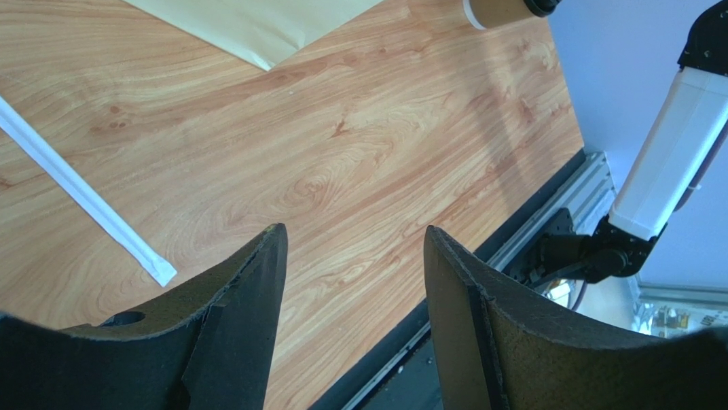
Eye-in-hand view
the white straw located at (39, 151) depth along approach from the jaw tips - 105 mm
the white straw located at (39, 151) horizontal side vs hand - left
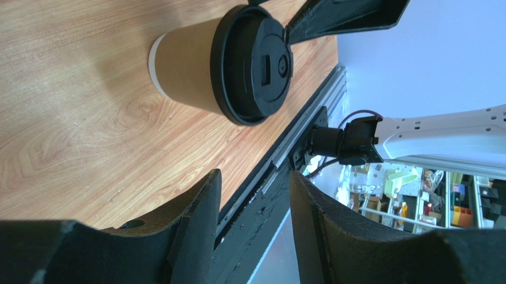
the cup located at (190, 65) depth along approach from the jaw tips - 80 mm
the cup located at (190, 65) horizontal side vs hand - left
